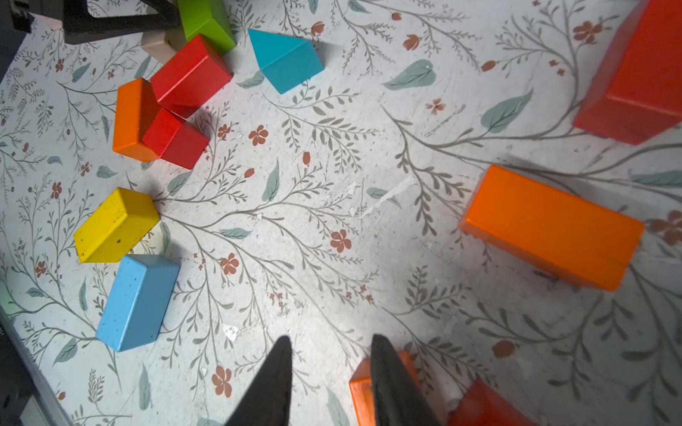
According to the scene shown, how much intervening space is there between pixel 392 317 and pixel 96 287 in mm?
262

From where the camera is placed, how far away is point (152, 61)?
26.1cm

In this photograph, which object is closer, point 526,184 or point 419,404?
point 419,404

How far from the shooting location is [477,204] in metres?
0.127

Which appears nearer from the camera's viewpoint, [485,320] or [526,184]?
[526,184]

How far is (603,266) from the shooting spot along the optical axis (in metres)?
0.110

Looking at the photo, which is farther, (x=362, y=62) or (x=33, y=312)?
(x=33, y=312)

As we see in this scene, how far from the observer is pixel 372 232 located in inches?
6.63

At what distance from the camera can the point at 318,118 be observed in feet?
0.632

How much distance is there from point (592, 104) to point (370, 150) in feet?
0.371

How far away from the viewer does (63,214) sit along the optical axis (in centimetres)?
26.2

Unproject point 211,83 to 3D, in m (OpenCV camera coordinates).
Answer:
(-0.112, -0.104, 0.217)

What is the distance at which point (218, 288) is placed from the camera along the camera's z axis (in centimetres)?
19.5

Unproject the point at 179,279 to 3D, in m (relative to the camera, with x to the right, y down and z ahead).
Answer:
(-0.129, 0.049, 0.207)

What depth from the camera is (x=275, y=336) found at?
176mm

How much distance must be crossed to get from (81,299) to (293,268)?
216 mm

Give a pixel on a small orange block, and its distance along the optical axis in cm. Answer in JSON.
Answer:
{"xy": [358, 399], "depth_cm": 12.8}

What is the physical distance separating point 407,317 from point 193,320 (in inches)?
6.16
